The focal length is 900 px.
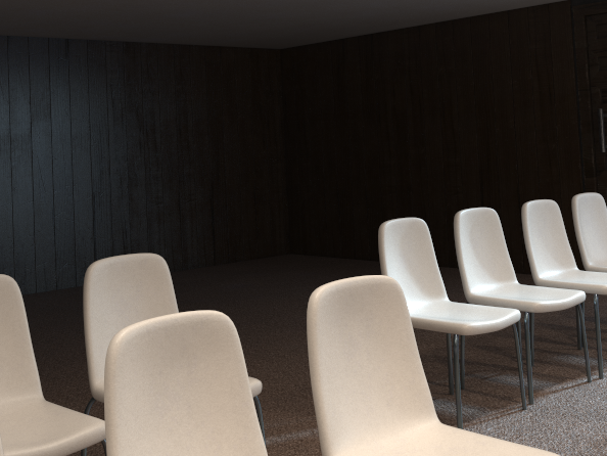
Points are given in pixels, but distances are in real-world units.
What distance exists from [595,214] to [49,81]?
534cm

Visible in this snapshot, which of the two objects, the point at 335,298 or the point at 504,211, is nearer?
the point at 335,298

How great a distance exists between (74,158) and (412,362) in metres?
6.77

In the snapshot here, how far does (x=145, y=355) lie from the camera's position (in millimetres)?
2073

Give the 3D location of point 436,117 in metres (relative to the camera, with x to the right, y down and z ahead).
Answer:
(1.35, -1.12, 9.05)

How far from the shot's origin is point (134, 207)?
368 inches

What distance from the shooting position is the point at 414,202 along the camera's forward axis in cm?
940

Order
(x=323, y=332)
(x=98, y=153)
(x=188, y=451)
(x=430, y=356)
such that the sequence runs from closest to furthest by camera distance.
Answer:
(x=188, y=451) < (x=323, y=332) < (x=430, y=356) < (x=98, y=153)

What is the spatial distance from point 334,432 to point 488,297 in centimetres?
240

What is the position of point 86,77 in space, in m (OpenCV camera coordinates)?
(-2.20, -1.51, 8.87)

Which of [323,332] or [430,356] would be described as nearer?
[323,332]

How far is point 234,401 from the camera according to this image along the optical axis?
2219 mm

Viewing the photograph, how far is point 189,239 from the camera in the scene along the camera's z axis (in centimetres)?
984

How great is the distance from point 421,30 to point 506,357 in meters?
4.58

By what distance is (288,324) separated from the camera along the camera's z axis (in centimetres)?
662

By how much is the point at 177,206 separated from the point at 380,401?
288 inches

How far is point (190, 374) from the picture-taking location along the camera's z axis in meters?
2.17

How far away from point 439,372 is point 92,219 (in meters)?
4.91

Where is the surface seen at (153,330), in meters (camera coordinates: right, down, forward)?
(-0.34, 0.23, 2.08)

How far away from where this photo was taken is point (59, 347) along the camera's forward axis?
618cm

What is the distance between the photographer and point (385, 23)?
28.7ft

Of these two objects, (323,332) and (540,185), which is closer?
(323,332)

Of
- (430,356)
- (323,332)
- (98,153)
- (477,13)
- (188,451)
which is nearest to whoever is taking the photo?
(188,451)
